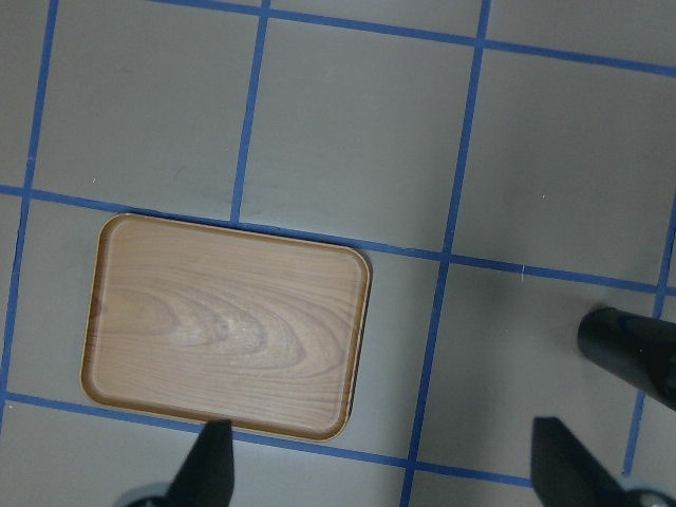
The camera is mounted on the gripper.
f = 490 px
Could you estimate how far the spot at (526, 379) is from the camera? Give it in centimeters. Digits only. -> 55.3
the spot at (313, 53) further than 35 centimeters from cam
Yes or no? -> yes
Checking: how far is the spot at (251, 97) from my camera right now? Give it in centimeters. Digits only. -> 55.3
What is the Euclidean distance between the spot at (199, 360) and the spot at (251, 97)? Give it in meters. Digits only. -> 0.306
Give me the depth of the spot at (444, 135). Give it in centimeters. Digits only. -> 54.7
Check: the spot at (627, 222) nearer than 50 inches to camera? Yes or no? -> yes
